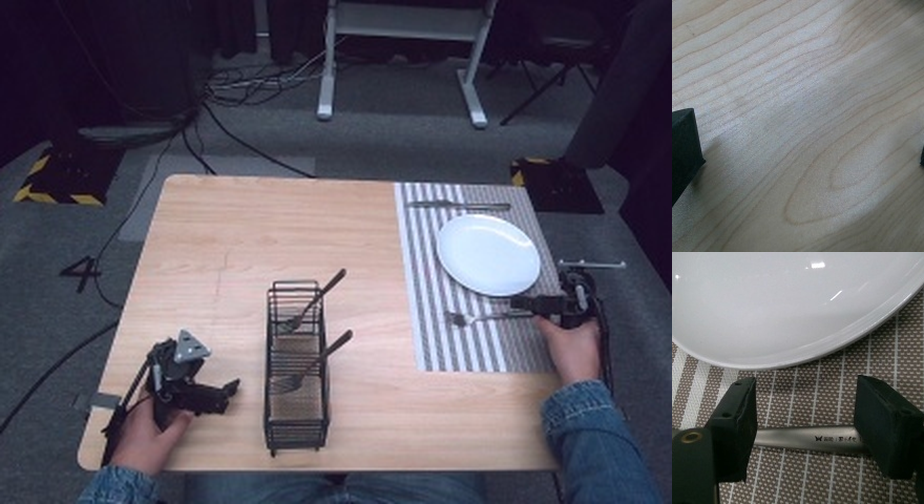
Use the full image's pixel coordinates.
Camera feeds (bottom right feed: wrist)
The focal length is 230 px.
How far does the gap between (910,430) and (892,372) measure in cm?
5.1

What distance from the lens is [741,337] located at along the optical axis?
140 millimetres

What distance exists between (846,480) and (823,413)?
3.3 centimetres

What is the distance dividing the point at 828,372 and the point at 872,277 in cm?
5.9

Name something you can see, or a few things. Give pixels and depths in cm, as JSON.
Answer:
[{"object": "handle", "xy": [813, 440], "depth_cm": 10.8}]

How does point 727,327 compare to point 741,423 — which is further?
point 727,327

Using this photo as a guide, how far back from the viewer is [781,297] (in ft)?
0.478

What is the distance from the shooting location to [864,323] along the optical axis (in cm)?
10.4

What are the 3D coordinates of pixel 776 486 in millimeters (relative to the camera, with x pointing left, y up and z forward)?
(11, -54, 113)

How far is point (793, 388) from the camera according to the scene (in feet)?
0.415

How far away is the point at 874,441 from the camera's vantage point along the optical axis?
79mm

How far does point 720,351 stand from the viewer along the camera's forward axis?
0.430 feet

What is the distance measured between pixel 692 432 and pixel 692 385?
0.091 metres

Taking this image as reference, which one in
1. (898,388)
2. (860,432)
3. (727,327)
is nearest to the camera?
(860,432)

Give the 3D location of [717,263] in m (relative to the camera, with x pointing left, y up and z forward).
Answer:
(0.062, 0.088, 0.171)

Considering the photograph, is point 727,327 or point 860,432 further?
point 727,327

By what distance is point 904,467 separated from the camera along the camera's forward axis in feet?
0.235

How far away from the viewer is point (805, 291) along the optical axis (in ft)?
0.465
